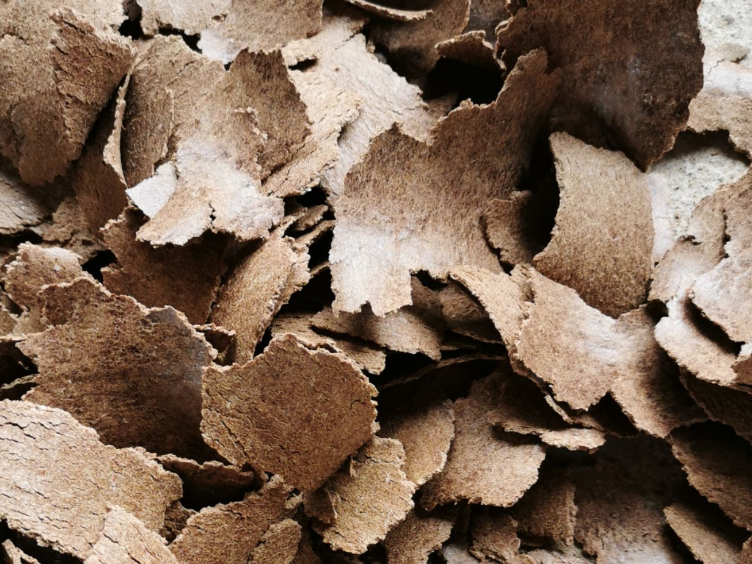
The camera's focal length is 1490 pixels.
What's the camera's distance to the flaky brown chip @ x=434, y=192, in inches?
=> about 12.3 in
